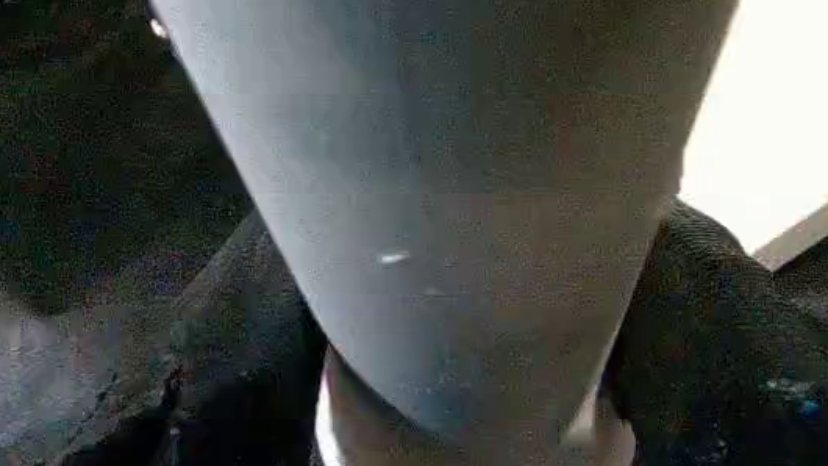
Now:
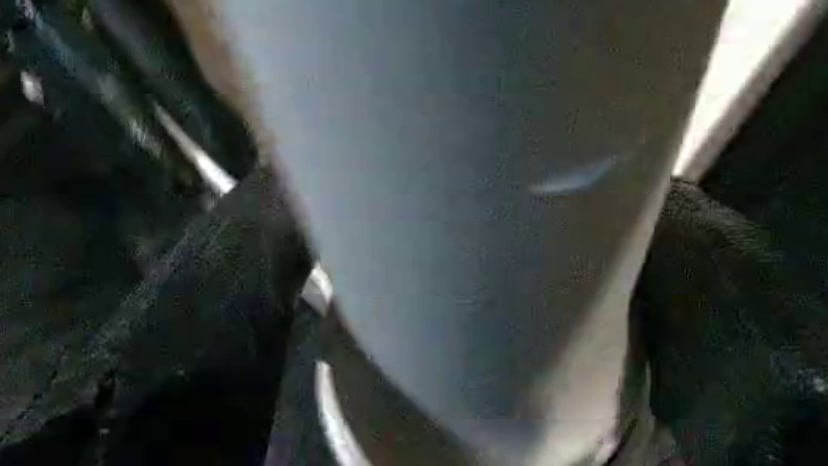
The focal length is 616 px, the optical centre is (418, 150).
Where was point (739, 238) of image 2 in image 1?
on the gripper
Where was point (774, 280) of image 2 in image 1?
on the gripper
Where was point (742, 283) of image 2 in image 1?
on the gripper
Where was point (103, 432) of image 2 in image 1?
on the gripper
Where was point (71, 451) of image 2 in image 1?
on the gripper
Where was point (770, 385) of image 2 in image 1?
on the gripper
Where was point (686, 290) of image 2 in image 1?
on the gripper
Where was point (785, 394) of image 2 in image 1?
on the gripper
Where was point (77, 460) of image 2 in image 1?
on the gripper
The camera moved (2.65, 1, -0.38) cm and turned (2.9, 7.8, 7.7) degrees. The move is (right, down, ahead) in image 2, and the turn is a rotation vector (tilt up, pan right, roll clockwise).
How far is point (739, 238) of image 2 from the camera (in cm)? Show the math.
Match in image 1: it moves with the camera, so can't triangulate
Estimated depth ≈ 7.9 cm
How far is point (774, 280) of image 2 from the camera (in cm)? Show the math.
Match in image 1: it moves with the camera, so can't triangulate
Estimated depth ≈ 7.2 cm
